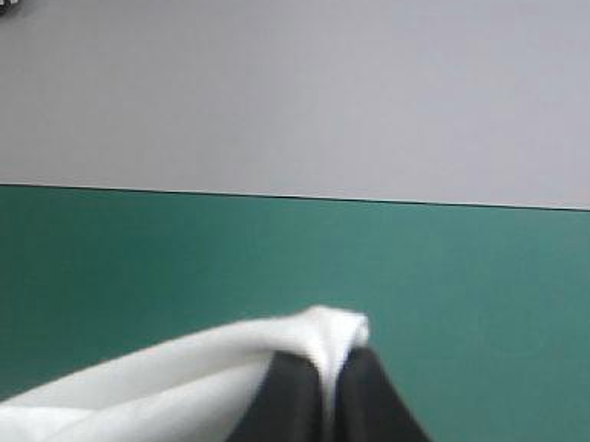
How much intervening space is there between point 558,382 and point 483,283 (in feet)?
0.345

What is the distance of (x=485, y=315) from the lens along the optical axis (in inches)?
25.08

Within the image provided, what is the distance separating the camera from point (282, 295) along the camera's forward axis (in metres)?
0.658

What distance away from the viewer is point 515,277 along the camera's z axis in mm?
661

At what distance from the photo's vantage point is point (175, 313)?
65.0 centimetres

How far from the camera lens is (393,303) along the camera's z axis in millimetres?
648

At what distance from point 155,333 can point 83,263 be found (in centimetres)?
10.6

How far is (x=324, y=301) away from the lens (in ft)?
2.137

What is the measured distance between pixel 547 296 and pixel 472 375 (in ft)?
0.344

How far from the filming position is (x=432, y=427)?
1.885 feet

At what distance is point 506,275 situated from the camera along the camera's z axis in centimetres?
66.3

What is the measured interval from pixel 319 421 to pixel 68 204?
0.671 m

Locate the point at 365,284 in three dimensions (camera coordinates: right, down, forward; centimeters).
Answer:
(6.2, 5.6, 66.1)

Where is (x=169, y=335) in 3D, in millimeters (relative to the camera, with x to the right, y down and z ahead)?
(-104, 95, 637)

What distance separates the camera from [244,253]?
2.262 ft

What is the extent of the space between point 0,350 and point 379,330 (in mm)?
311

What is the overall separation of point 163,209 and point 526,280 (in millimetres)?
341

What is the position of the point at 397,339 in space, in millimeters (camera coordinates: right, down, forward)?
(85, 98, 624)
